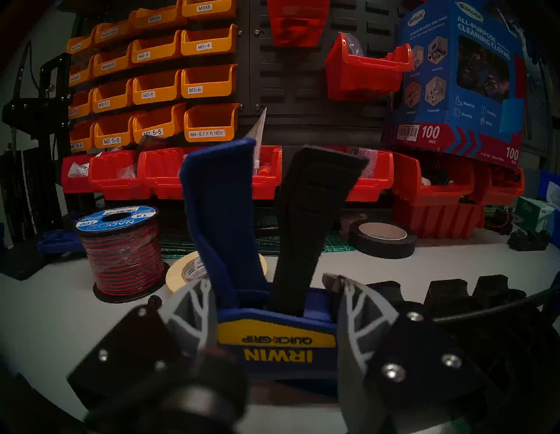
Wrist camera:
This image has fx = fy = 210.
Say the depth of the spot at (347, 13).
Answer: About 35.5 centimeters
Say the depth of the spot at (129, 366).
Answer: About 4.9 centimeters
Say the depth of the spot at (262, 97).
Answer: About 41.7 centimeters
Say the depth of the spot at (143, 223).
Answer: About 21.8 centimeters
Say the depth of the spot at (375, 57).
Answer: About 38.6 centimeters
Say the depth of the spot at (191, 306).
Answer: About 8.6 centimeters
